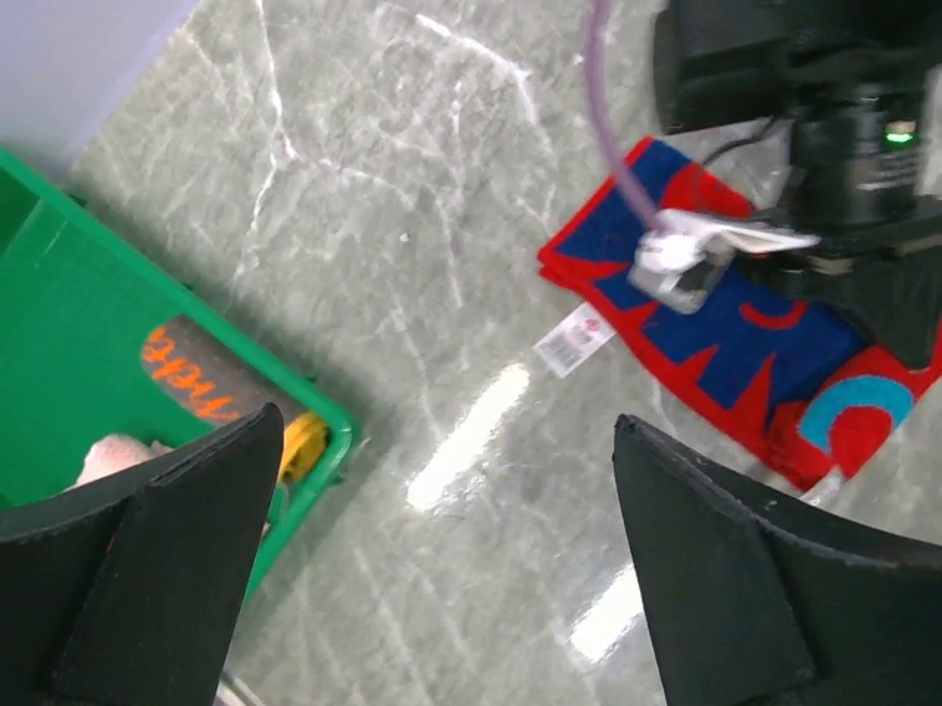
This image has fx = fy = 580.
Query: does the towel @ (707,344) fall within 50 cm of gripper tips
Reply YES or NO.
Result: YES
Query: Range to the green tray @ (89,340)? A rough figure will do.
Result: 45 cm
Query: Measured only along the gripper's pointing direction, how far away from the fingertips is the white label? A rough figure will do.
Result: 18 cm
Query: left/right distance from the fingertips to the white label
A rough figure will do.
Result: Right: 7 cm
